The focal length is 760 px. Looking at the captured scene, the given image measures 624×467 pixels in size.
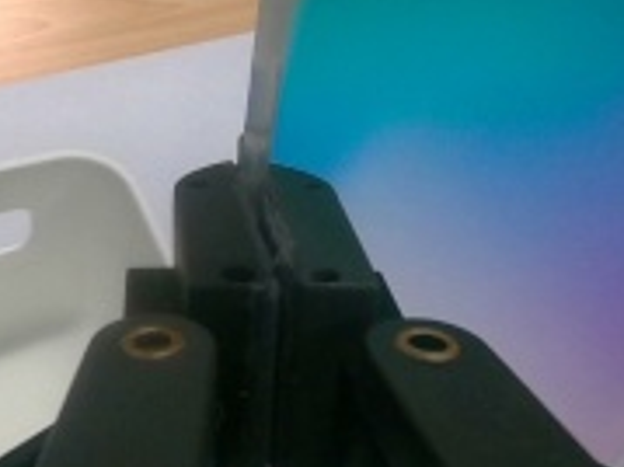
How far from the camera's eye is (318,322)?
0.086 metres

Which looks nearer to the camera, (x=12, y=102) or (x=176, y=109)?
(x=12, y=102)

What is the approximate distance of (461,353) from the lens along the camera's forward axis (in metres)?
0.080

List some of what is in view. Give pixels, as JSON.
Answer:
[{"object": "phone case", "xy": [576, 172]}]

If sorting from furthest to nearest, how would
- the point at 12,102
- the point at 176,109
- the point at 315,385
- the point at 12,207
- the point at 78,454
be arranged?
the point at 176,109, the point at 12,102, the point at 12,207, the point at 315,385, the point at 78,454

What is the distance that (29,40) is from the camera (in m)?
0.415

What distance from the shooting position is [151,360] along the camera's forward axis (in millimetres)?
75

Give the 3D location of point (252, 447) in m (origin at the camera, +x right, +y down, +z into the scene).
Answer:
(-0.007, 0.026, 0.091)

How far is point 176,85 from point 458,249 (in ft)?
0.938

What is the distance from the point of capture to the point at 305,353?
8.7 centimetres

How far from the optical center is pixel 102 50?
426 millimetres

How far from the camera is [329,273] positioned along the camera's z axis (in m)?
0.090

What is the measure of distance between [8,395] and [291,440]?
21.9cm

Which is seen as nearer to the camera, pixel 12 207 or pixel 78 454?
pixel 78 454

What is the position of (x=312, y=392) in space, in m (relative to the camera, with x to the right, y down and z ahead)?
(0.000, 0.019, 0.088)

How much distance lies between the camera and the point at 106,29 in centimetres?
43.6

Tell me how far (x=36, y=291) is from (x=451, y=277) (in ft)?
0.597

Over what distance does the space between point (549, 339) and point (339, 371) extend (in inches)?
3.38
